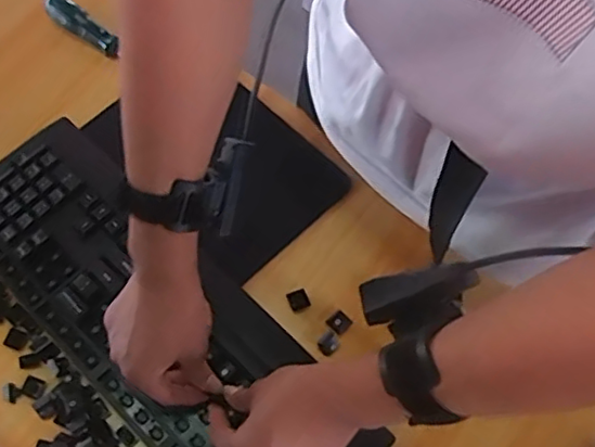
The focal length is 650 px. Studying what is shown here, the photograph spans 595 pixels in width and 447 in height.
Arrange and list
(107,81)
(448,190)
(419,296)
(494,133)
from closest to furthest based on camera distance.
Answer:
(494,133), (419,296), (448,190), (107,81)

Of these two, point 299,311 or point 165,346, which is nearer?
point 165,346

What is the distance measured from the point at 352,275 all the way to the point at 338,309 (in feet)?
0.125

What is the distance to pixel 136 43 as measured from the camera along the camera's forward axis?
0.361 m

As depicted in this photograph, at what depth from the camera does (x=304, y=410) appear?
44.0cm

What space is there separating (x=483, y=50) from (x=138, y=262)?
0.262 metres

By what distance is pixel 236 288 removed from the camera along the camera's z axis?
1.961 feet

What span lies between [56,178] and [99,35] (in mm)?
167

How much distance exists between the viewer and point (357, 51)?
0.505 m

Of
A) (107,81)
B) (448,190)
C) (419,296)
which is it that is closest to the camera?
(419,296)

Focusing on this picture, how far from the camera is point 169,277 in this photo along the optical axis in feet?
1.469

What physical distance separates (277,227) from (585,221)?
257 millimetres

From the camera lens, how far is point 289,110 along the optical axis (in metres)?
0.683

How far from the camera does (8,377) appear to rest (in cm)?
53.3

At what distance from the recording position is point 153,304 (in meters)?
0.455

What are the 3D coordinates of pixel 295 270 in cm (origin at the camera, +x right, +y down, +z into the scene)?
(-0.5, 4.5, 60.8)

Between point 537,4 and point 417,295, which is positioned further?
point 417,295

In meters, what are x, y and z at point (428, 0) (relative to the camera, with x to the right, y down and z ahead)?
(0.056, -0.099, 0.308)

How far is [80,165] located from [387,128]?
291mm

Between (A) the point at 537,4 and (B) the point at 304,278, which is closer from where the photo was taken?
(A) the point at 537,4

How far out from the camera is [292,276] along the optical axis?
1.986 ft

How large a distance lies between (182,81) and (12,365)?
0.318 meters

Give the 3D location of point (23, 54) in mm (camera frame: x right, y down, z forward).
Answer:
(-304, -186, 693)
